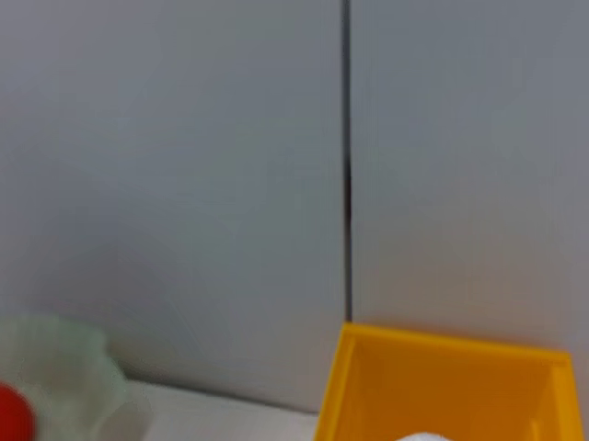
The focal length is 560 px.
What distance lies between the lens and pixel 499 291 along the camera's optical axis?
35.1 centimetres

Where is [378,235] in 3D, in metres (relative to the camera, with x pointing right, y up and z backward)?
(0.049, -0.009, -0.351)

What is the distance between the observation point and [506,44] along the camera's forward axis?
0.891ft

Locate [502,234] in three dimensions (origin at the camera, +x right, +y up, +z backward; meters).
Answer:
(0.118, -0.008, -0.329)

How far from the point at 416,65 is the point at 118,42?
7.08 inches

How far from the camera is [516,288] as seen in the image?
34.7 centimetres

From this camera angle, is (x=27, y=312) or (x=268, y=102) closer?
(x=268, y=102)

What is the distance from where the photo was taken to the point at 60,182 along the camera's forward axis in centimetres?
41.4

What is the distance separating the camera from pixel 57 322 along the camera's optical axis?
47.9cm

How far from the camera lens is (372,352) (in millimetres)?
380

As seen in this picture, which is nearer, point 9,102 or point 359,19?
point 359,19

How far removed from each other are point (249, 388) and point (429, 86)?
30.0 cm

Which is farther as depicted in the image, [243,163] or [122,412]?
[122,412]

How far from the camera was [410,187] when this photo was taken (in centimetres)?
32.6

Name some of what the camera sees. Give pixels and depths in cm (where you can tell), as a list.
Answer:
- white scrap (423, 437)
- orange (11, 414): 42.8 cm
- plate (64, 368): 47.4 cm
- trash can (442, 387): 37.9 cm

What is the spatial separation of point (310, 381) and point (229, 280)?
0.107 meters

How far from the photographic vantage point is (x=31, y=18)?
1.127 feet

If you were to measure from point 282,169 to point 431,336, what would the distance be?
148 mm
